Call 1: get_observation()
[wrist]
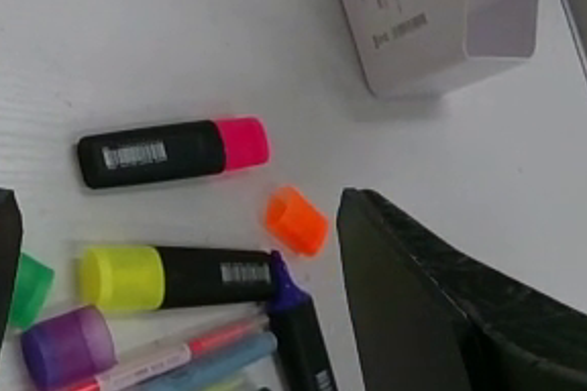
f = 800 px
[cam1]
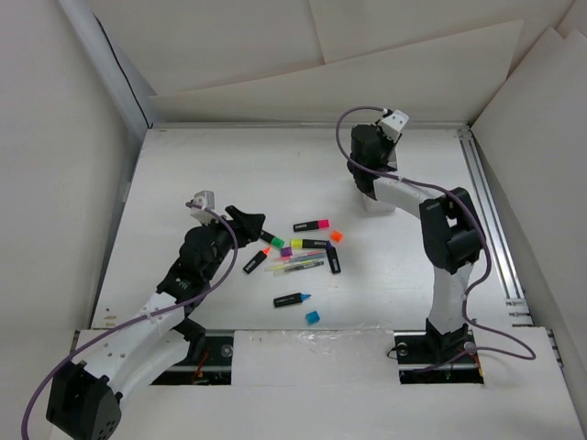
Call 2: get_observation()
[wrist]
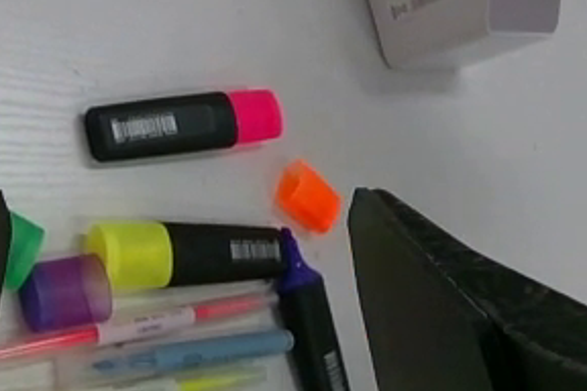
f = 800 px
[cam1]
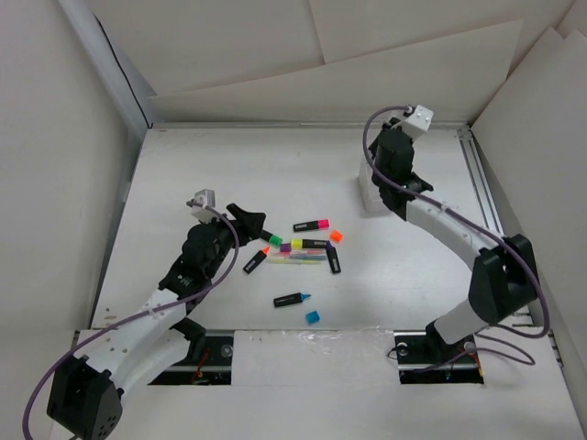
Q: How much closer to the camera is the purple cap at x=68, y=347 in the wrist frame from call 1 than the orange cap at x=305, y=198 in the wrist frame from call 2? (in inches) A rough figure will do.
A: 4 inches
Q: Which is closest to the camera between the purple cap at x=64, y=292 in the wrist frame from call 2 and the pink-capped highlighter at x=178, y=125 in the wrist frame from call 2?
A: The purple cap
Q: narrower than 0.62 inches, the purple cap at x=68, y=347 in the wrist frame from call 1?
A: No
